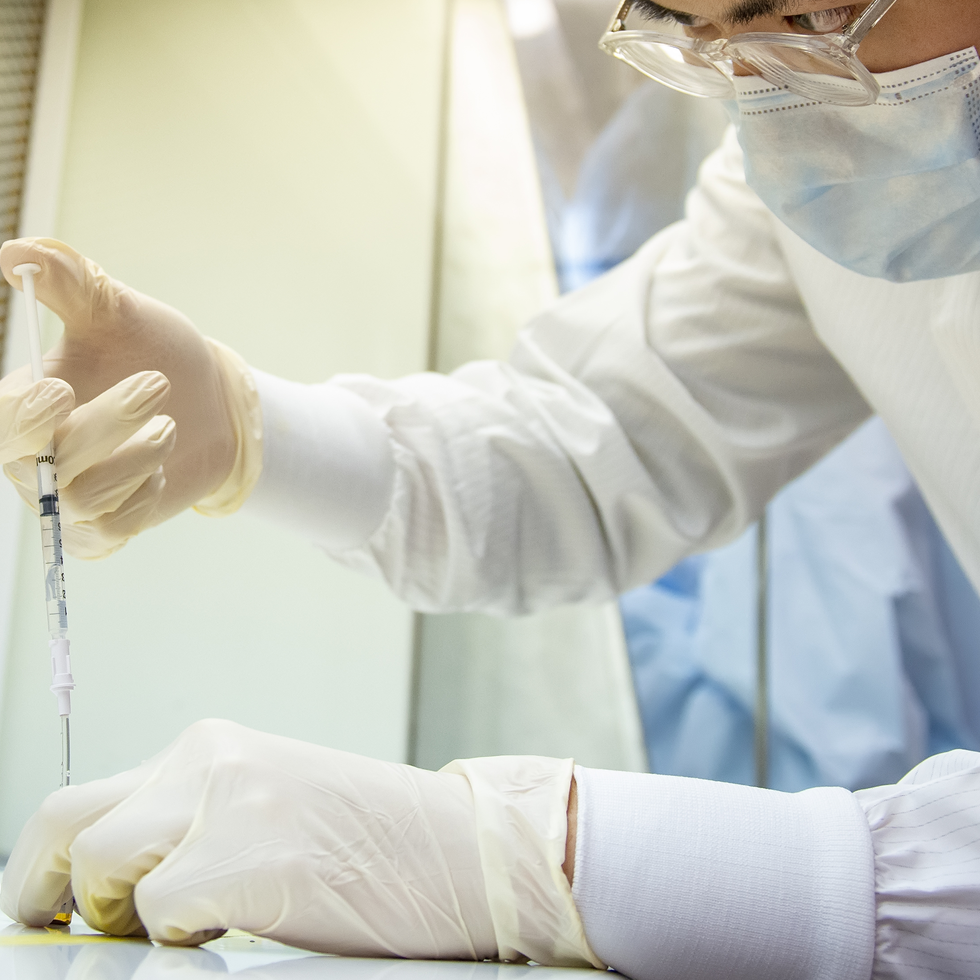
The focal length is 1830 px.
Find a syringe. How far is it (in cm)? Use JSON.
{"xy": [50, 546], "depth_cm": 69.3}
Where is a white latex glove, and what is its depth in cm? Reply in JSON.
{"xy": [312, 853], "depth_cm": 57.3}
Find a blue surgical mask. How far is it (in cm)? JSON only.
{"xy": [913, 167], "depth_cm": 68.4}
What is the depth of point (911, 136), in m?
0.68
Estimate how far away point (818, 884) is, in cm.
56.4
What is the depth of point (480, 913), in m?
0.58
